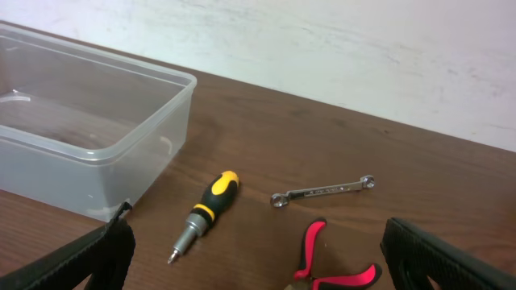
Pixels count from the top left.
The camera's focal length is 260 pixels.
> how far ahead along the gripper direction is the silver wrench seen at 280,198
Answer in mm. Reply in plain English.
The gripper's remaining advance to be level with the silver wrench seen at 280,198 is 196 mm.
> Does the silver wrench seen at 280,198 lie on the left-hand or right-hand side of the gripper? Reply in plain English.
Measured against the claw, the silver wrench seen at 280,198 lies right.
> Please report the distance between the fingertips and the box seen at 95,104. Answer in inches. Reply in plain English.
Measured at the fingertips, my distance to the box seen at 95,104 is 14.7 in.
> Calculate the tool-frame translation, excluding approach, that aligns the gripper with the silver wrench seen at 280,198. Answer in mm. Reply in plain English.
To center the silver wrench seen at 280,198 on the tool axis, the gripper moves 29 mm right and 125 mm down.
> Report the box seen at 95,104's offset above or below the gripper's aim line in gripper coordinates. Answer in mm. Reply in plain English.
The up/down offset of the box seen at 95,104 from the tool axis, in gripper coordinates, is 32 mm down.
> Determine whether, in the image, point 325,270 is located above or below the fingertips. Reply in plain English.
In the image, point 325,270 is below the fingertips.
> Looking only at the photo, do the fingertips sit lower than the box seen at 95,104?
Yes.
